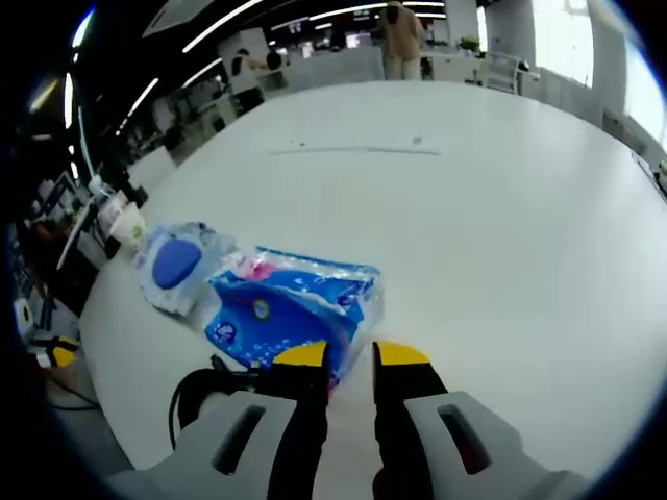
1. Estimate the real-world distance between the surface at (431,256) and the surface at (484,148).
Approx. 9.0 inches
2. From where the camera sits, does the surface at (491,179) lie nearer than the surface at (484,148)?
Yes
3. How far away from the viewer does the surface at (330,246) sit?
Approx. 8.0 inches
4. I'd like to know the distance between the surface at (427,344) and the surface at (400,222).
Approx. 4.5 inches
